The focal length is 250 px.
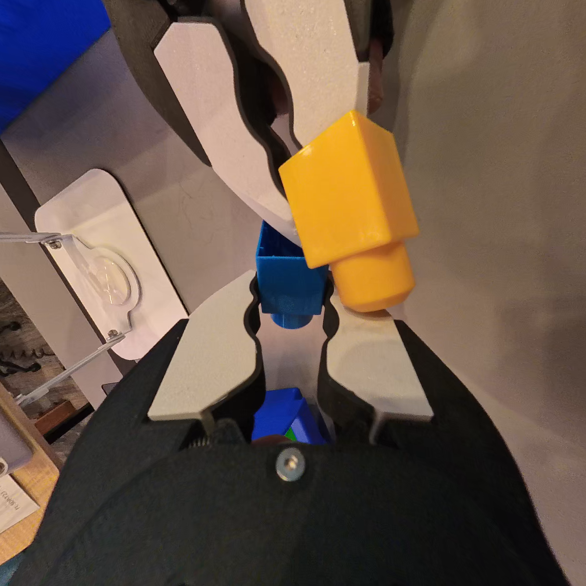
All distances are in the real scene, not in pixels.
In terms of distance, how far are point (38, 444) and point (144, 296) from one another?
6.49 inches

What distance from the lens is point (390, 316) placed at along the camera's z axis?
9.4 cm

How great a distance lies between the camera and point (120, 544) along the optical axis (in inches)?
1.56

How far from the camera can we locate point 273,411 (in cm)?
25.9

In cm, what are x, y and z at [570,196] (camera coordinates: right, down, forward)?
(18.5, -6.4, 16.4)

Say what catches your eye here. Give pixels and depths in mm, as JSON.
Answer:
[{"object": "blue single-stud block", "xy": [290, 285], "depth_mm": 113}, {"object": "yellow block", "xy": [342, 203], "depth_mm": 76}]

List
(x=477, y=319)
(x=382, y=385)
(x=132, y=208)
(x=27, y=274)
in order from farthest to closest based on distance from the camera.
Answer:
(x=27, y=274) > (x=132, y=208) > (x=477, y=319) > (x=382, y=385)

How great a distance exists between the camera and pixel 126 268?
29.5 cm

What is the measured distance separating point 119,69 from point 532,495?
575 millimetres

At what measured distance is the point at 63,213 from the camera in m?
0.297

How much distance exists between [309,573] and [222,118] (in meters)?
0.121

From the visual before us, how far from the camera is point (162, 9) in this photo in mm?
81

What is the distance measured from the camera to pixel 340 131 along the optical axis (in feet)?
0.234

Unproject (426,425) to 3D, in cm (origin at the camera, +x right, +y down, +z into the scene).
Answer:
(3.2, 3.2, 6.0)

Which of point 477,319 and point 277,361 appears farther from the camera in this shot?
point 277,361

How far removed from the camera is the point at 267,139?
0.092 meters

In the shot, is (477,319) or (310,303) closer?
(310,303)

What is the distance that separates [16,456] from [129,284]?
7.09 inches
